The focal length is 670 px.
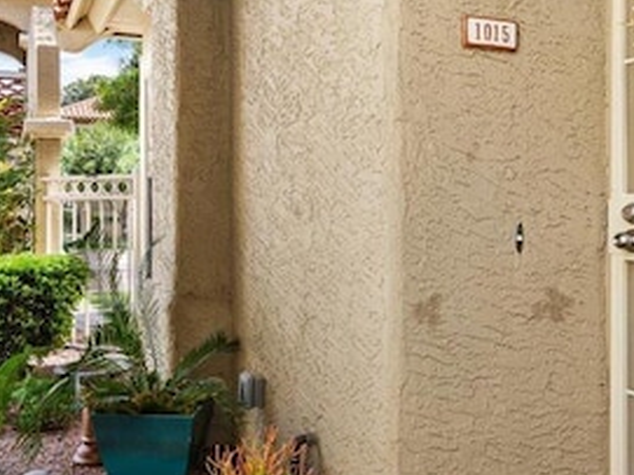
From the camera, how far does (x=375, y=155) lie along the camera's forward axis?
9.92 feet

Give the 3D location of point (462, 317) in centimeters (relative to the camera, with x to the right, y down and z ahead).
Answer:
(63, 35, 305)

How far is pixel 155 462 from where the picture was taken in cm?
416

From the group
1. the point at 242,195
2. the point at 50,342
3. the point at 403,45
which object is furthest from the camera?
the point at 50,342

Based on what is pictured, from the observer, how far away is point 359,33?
10.3ft

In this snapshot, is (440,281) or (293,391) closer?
(440,281)

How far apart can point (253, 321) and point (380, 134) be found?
199 cm

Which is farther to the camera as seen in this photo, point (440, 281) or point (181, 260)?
point (181, 260)

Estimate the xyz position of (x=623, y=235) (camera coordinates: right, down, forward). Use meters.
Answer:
(1.41, -0.02, 3.26)

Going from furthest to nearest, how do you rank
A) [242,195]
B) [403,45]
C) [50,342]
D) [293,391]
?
1. [50,342]
2. [242,195]
3. [293,391]
4. [403,45]

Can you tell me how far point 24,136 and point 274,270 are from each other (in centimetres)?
670

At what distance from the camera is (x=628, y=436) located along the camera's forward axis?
130 inches

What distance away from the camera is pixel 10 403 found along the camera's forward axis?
16.1ft

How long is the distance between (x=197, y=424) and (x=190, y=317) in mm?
742

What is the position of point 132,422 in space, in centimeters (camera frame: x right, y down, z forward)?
(-115, 114, 413)

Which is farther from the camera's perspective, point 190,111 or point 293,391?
point 190,111

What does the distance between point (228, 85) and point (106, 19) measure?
3777 millimetres

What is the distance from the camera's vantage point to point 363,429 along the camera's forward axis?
3183 mm

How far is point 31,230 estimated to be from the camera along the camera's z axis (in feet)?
30.1

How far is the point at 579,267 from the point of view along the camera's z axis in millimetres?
3298

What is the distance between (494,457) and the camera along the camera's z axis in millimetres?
3133

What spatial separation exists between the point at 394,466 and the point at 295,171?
65.8 inches

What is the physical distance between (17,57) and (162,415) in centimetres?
1201
